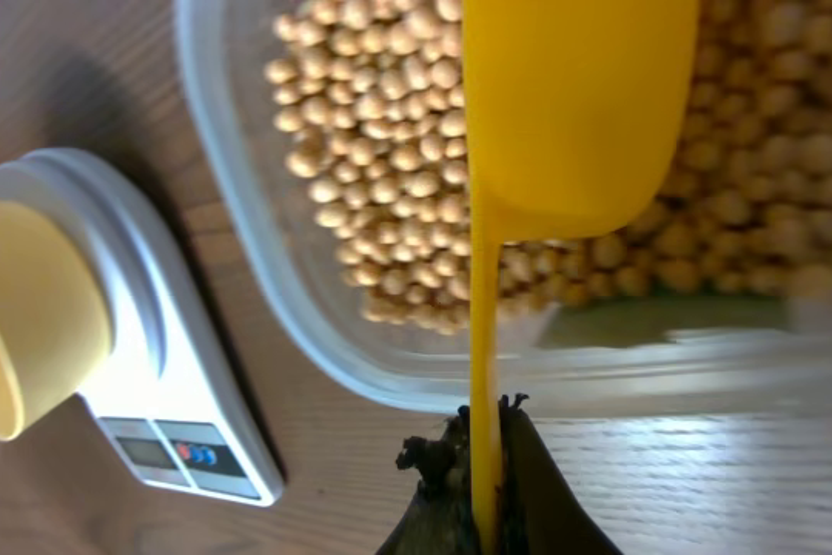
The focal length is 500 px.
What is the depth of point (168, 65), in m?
0.223
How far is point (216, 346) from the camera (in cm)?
26.4
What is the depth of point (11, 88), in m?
0.292
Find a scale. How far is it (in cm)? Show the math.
Pixel: (162, 398)
Endpoints: (47, 150), (212, 496)
Size in the image = sqrt((212 - 47)^2 + (496 - 150)^2) = 383 px
Real size ≈ 21.6 cm
Distance = focal length * real size / size in the image = 500 * 21.6 / 383 = 28.2 cm
